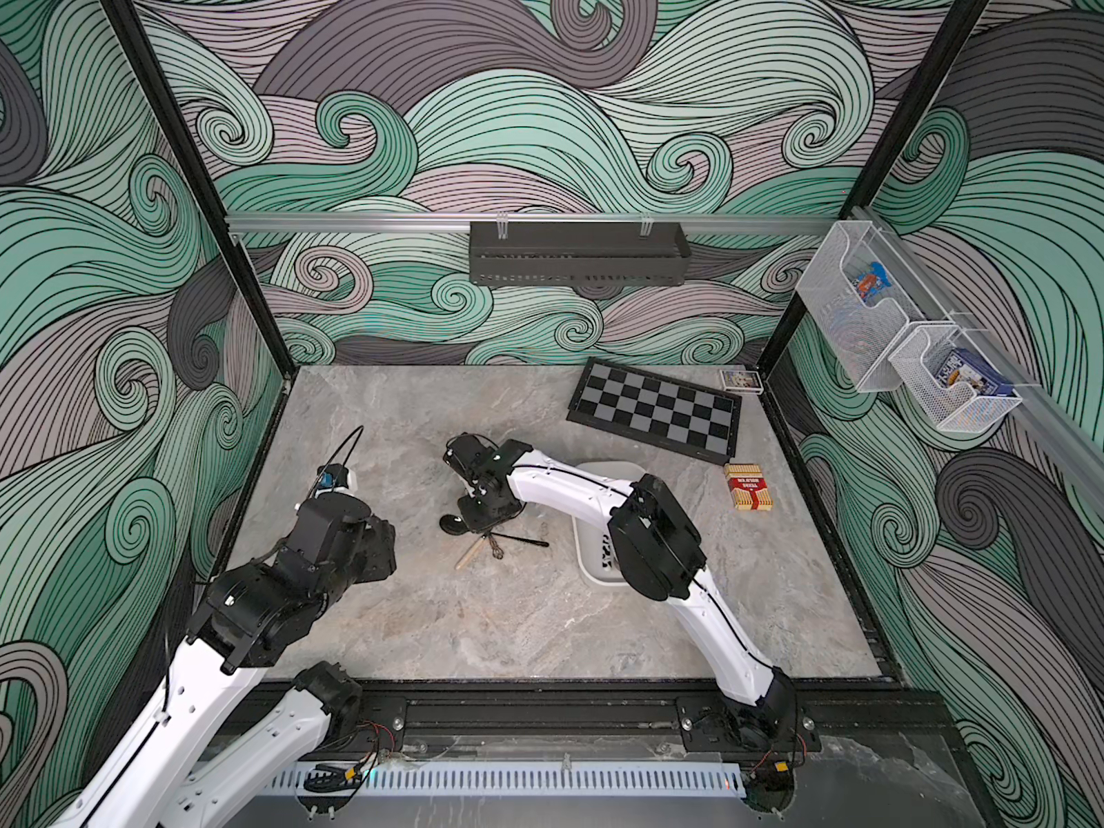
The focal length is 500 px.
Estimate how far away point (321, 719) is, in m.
0.62
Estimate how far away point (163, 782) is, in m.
0.40
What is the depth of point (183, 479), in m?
0.88
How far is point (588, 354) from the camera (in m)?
1.23
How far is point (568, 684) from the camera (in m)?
0.81
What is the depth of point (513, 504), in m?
0.73
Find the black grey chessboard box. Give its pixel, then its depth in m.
(626, 401), 1.120 m
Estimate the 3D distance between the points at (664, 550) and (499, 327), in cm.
72.9
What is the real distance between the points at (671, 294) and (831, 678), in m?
0.78
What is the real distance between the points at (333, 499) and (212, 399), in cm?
60.6
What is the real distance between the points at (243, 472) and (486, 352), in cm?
61.2
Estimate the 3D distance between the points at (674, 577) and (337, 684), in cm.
46.0
